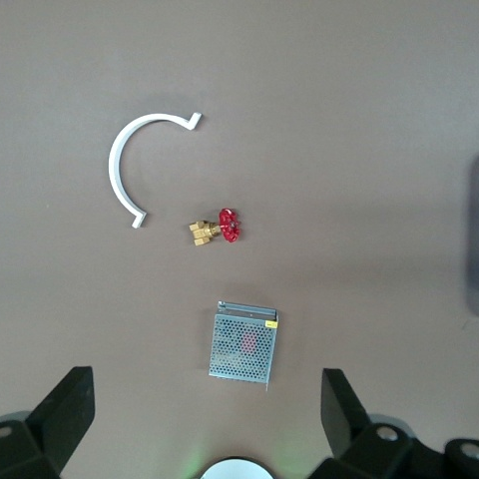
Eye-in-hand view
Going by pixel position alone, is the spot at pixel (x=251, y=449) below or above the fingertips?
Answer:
below
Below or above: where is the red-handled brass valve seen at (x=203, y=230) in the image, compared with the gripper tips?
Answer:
above
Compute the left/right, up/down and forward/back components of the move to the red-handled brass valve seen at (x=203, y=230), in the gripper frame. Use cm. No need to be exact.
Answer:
left: 3, up: 5, forward: 44
